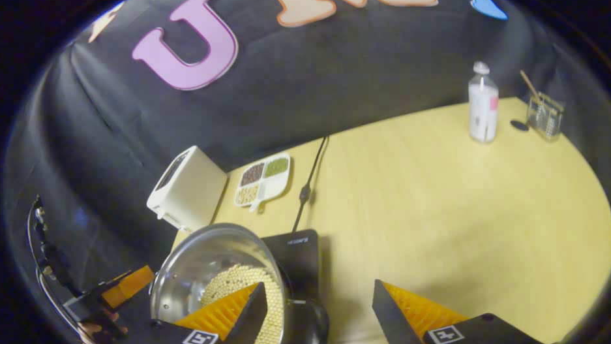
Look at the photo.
the cooktop located at (300, 252) range from camera (millimetres) = 279
d(the cooktop located at (300, 252), pixel (366, 207)) (millimetres) = 148
lens-to-pixel (366, 207) distance (millimetres) = 350
